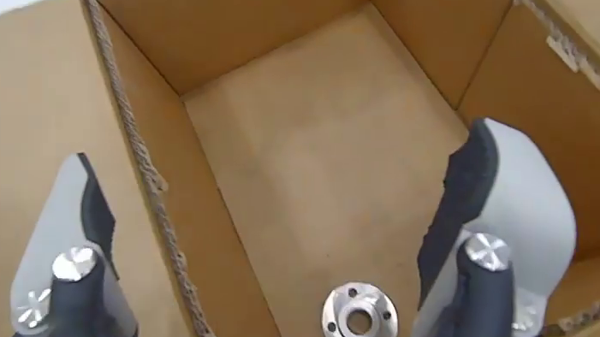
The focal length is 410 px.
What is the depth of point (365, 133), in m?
0.365
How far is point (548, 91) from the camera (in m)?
0.228
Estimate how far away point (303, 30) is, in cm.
40.1
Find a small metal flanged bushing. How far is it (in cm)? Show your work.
Position in the image: (357, 315)
Opposite edges: (322, 322), (397, 322)
Size in the image = 397 - 322 = 75 px
True size: about 5.6 cm
Depth = focal length * true size / size in the image = 410 * 5.6 / 75 = 30.6 cm
